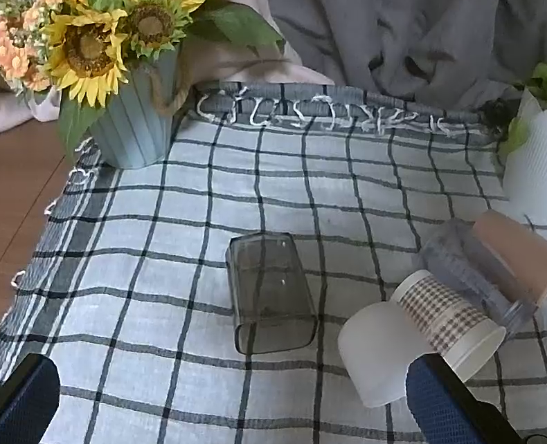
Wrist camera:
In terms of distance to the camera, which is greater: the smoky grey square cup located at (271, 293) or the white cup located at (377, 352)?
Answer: Of the two, the smoky grey square cup located at (271, 293) and the white cup located at (377, 352), the farther is the smoky grey square cup.
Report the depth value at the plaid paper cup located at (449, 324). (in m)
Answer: Measured from the camera, the plaid paper cup located at (449, 324) is 0.306 m away.
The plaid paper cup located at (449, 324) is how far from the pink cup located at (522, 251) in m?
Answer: A straight line from the pink cup located at (522, 251) to the plaid paper cup located at (449, 324) would be 0.138 m long.
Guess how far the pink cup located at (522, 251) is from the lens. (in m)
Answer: The camera sees the pink cup located at (522, 251) at a depth of 0.371 m.
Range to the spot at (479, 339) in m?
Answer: From where the picture was taken, the spot at (479, 339) is about 0.286 m away.
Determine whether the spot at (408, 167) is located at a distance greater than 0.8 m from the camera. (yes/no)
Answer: no
